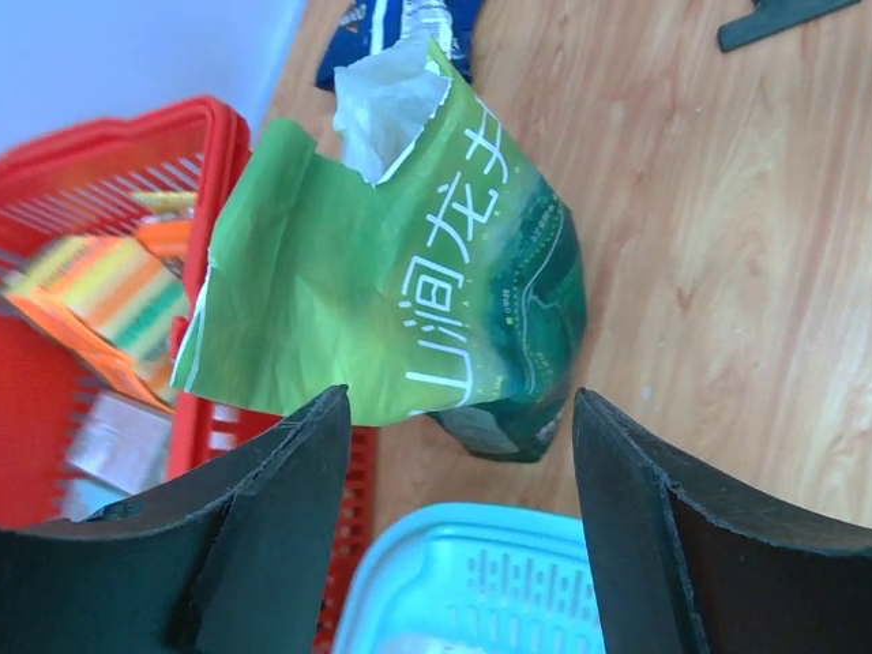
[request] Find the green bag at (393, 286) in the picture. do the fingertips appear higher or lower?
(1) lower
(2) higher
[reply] 1
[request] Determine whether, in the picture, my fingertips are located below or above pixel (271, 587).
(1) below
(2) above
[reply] 2
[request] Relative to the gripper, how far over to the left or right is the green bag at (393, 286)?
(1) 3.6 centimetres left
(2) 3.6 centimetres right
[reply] 1
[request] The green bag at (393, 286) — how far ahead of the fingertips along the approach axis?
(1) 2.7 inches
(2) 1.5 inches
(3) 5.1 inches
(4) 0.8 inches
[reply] 3
